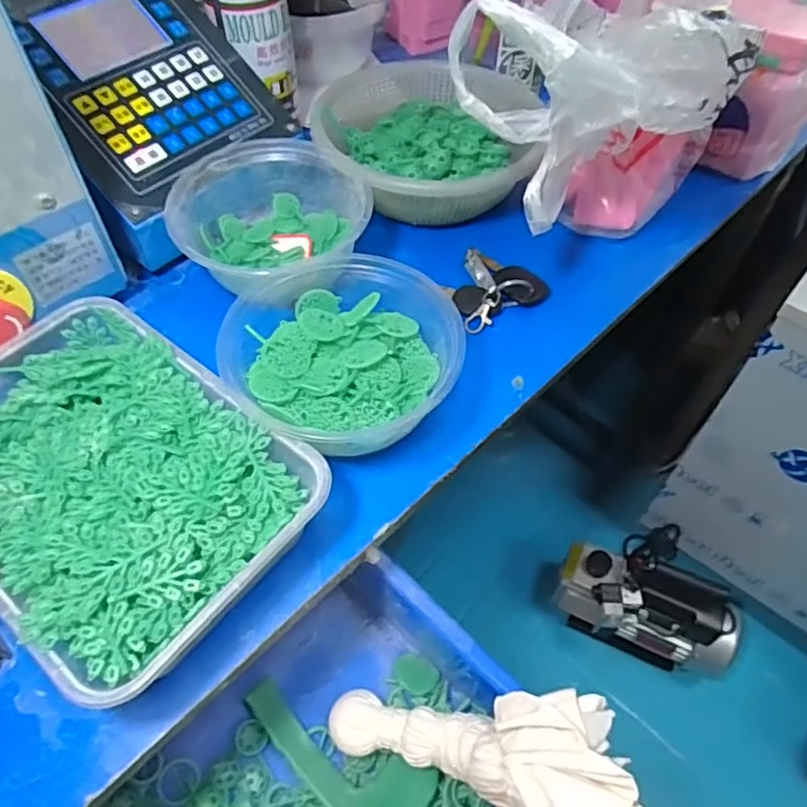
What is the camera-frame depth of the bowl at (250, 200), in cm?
44.0
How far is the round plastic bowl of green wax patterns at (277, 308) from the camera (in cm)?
37.6
